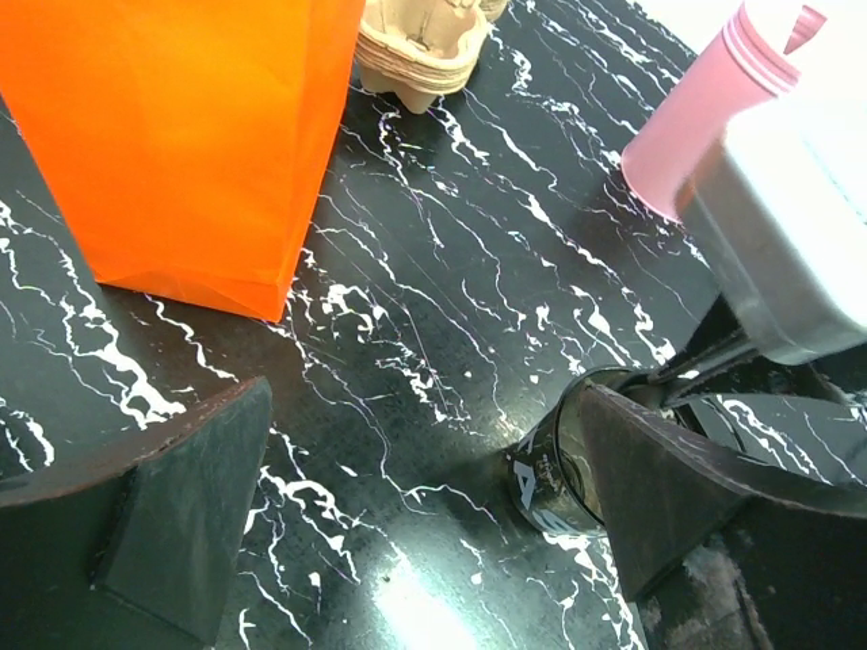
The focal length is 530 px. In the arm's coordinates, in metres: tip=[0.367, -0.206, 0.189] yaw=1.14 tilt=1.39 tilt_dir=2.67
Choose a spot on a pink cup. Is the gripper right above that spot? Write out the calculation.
Pink cup: at (738, 73)
Where the gripper would land: (348, 513)
Offset right in the picture: about 0.238 m
Offset up in the picture: about 0.296 m
Picture right, in the arm's axes = (cos(yaw), sin(yaw)) = (cos(1.14), sin(1.14)) = (0.418, 0.909)
Picture up, in the arm's axes = (-sin(yaw), cos(yaw)) = (-0.909, 0.418)
Move = offset right * picture right + offset up * picture up = 0.238 * (0.418, 0.909) + 0.296 * (-0.909, 0.418) = (-0.170, 0.340) m
Goal = tip + move = (0.367, -0.206) + (-0.170, 0.340) = (0.197, 0.134) m
Length of the move = sqrt((-0.170)^2 + 0.340^2) = 0.380 m
Lined up (within 0.02 m)? 0.380 >= 0.02, so no
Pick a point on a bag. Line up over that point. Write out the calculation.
Bag: at (179, 121)
Where the gripper would land: (348, 513)
Offset right in the picture: about -0.094 m
Offset up in the picture: about 0.107 m
Picture right, in the arm's axes = (cos(yaw), sin(yaw)) = (cos(1.14), sin(1.14)) = (0.418, 0.909)
Picture up, in the arm's axes = (-sin(yaw), cos(yaw)) = (-0.909, 0.418)
Move = offset right * picture right + offset up * picture up = -0.094 * (0.418, 0.909) + 0.107 * (-0.909, 0.418) = (-0.137, -0.041) m
Goal = tip + move = (0.367, -0.206) + (-0.137, -0.041) = (0.230, -0.247) m
Length of the move = sqrt((-0.137)^2 + (-0.041)^2) = 0.143 m
Lined up before the move (within 0.02 m)? 0.143 >= 0.02, so no
